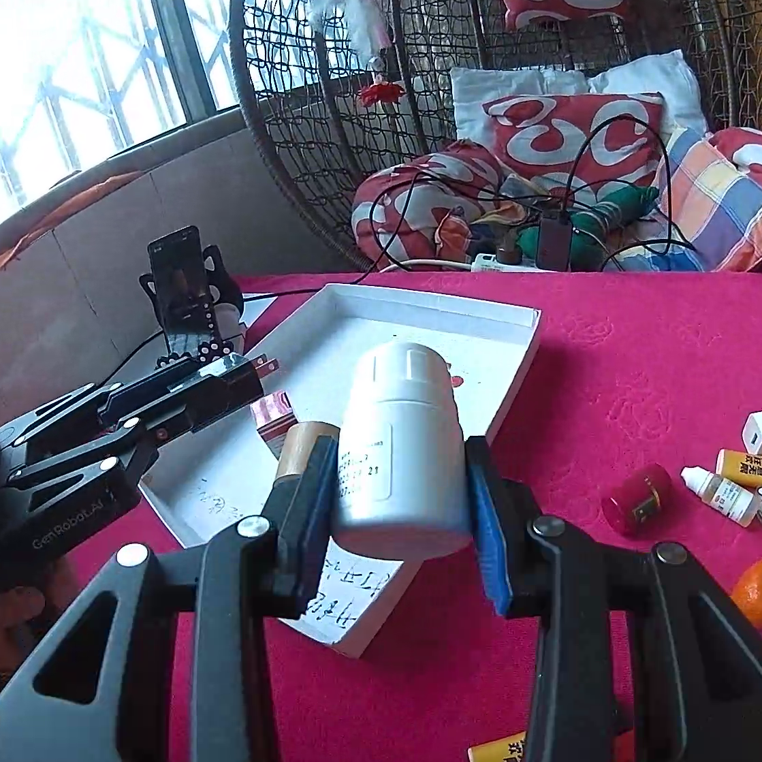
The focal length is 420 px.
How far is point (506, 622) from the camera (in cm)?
19.1
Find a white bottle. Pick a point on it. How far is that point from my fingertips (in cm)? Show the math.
Where the fingertips would meet: pixel (404, 452), depth ≈ 12.9 cm
White bottle: pixel (402, 502), depth ≈ 9.1 cm
Ahead = object depth - fingertip depth = 9.1 - 12.9 = -3.8 cm
Right of the fingertips ≈ -0.1 cm
Down from the fingertips ≈ 0.1 cm
Straight-line distance = √(ahead² + right² + down²) = √((-3.8)² + (-0.1)² + 0.1²) = 3.8 cm
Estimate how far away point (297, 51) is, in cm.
61.5
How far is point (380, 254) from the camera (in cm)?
52.0
